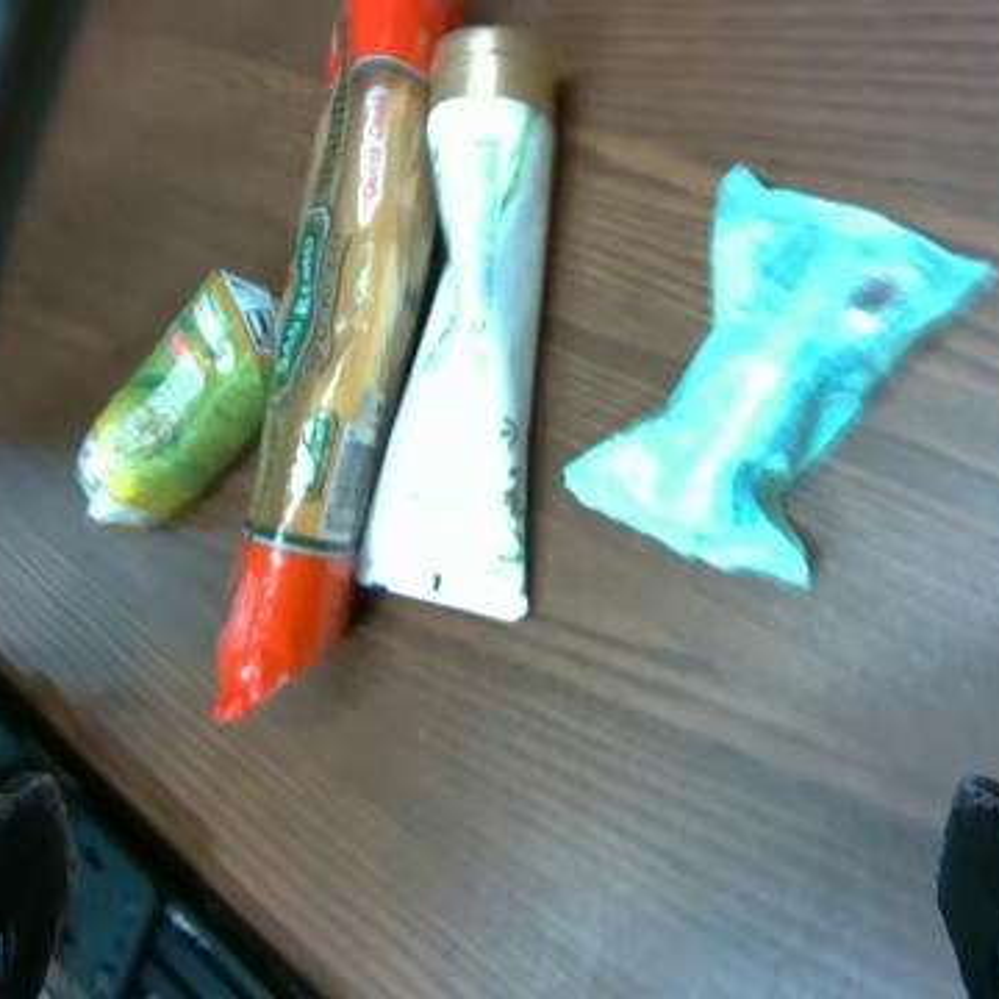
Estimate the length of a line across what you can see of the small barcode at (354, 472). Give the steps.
True size ≈ 4.1 cm
Edges: (338, 539), (365, 431)
Size in pixels = √((365 − 338)² + (539 − 431)²) = 111 px
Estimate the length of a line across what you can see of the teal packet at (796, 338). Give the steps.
True size ≈ 12.1 cm
Edges: (681, 553), (866, 211)
Size in pixels = √((866 − 681)² + (553 − 211)²) = 389 px
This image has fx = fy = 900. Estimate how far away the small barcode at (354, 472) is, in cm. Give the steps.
Distance from the camera = focal length × true size / size in pixels = 900 × 4.1 / 111 = 33.2 cm
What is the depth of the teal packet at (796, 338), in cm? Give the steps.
Distance from the camera = focal length × true size / size in pixels = 900 × 12.1 / 389 = 28.0 cm
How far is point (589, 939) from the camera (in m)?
0.316
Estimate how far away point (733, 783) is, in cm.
29.6
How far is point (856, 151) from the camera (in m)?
0.296
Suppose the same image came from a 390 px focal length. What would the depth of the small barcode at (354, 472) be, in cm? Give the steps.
Distance from the camera = focal length × true size / size in pixels = 390 × 4.1 / 111 = 14.4 cm
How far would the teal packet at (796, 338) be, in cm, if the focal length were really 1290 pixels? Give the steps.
Distance from the camera = focal length × true size / size in pixels = 1290 × 12.1 / 389 = 40.1 cm
